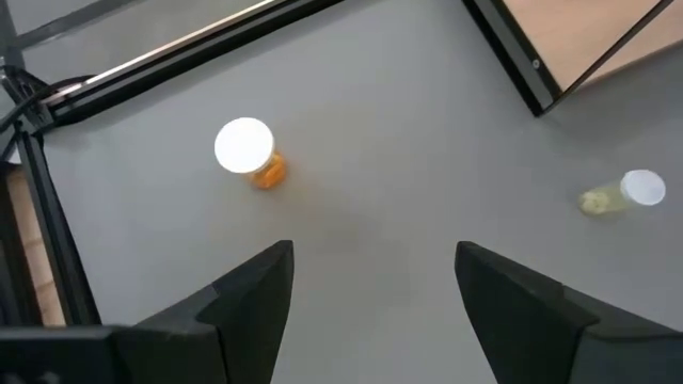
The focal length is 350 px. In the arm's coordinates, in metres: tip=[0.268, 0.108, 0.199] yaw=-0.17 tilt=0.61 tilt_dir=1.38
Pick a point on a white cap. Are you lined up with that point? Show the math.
White cap: pixel (245, 142)
Where the gripper would land if lowered vertically: (354, 277)
Error right in the image ≈ -0.084 m
Error up in the image ≈ 0.098 m
Image right, in the arm's axes = (cos(yaw), sin(yaw)) = (cos(-0.17), sin(-0.17)) = (0.986, -0.169)
Image up, in the arm's axes = (-sin(yaw), cos(yaw)) = (0.169, 0.986)
Move = error right * image right + error up * image up = -0.084 * (0.986, -0.169) + 0.098 * (0.169, 0.986) = (-0.066, 0.111) m
New position = tip + move = (0.268, 0.108) + (-0.066, 0.111) = (0.202, 0.219) m
Distance to move = sqrt((-0.066)^2 + 0.111^2) = 0.129 m
Lined up (within 0.02 m)? 0.129 >= 0.02, so no
